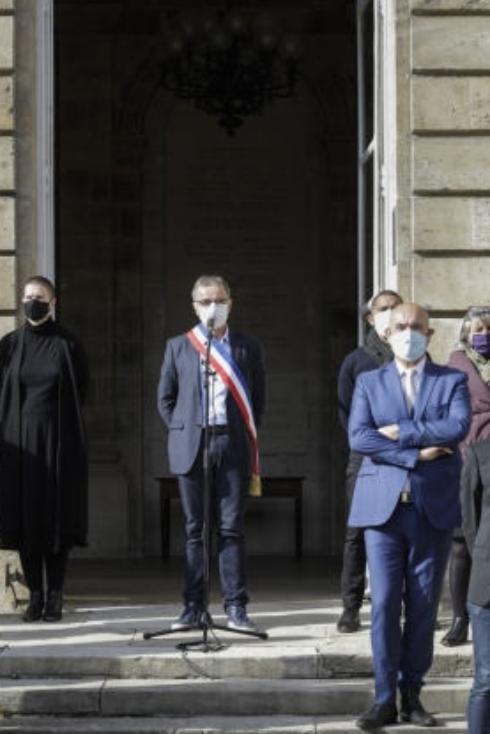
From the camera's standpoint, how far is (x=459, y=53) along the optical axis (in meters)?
10.6

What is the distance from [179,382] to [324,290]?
7068mm

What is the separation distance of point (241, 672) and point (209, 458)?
1.13 metres

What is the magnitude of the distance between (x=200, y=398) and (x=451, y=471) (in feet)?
5.64

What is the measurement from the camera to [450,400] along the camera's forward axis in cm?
805

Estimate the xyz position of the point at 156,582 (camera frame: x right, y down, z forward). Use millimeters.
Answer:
(-598, 1458, 12460)

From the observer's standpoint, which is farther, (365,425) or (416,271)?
(416,271)

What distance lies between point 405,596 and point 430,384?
93 cm

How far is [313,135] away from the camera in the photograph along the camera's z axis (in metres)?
16.4

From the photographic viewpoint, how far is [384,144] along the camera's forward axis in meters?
10.9

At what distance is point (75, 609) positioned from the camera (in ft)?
33.5

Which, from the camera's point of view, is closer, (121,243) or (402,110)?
(402,110)

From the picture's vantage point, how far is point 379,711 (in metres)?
7.85

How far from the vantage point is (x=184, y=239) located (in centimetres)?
1642

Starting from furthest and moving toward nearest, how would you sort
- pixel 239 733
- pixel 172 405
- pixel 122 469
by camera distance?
pixel 122 469, pixel 172 405, pixel 239 733

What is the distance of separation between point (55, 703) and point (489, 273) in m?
3.85

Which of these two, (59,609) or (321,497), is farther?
(321,497)

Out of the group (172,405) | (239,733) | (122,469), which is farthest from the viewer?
(122,469)

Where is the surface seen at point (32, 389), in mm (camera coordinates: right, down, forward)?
(-1126, 122, 9735)

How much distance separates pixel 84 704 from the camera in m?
8.25

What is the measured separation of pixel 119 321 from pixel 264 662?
25.6 feet

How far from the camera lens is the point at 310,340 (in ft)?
53.6

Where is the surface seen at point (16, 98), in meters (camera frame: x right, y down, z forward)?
(-1.33, -1.57, 10.64)
